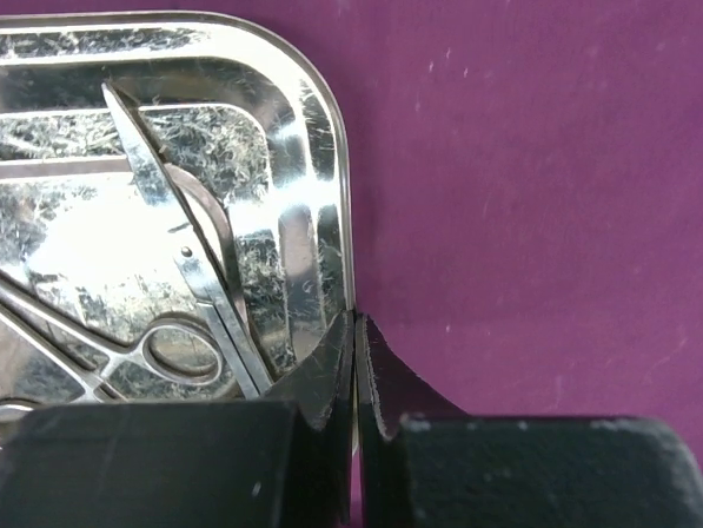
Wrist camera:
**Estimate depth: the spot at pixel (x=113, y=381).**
Somewhere near 161 mm.

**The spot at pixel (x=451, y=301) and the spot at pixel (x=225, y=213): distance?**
78 mm or so.

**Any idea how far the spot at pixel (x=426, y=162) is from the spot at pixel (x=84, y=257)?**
Estimated: 107 mm.

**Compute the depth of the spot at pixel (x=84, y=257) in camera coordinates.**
Its depth is about 141 mm.

